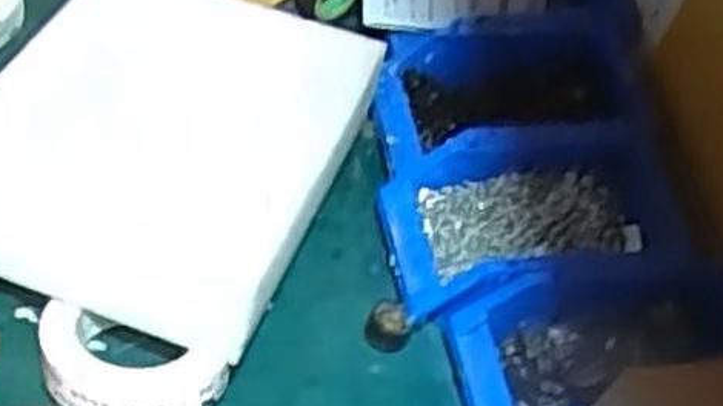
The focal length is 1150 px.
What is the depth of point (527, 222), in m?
0.78
